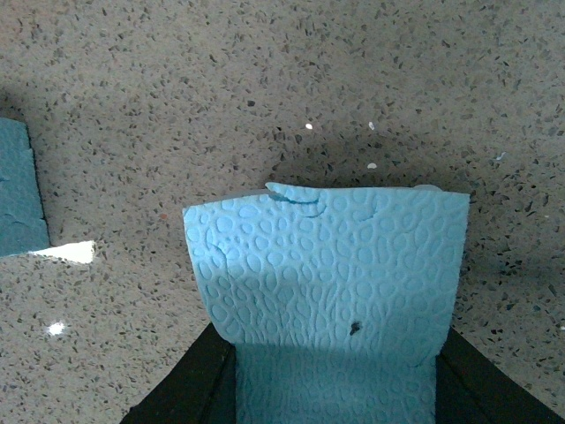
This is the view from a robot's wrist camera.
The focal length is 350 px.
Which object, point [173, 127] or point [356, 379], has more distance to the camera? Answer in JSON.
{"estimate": "point [173, 127]"}

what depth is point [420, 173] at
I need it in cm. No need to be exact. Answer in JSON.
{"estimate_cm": 13}

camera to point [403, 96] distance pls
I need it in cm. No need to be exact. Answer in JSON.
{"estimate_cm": 13}

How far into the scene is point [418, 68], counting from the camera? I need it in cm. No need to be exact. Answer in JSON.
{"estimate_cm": 13}

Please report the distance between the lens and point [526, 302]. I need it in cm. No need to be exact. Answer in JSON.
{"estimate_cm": 13}

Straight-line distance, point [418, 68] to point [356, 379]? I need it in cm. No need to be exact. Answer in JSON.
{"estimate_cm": 11}

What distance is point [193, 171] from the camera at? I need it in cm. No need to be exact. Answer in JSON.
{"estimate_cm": 15}

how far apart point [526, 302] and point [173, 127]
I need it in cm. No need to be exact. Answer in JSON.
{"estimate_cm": 15}

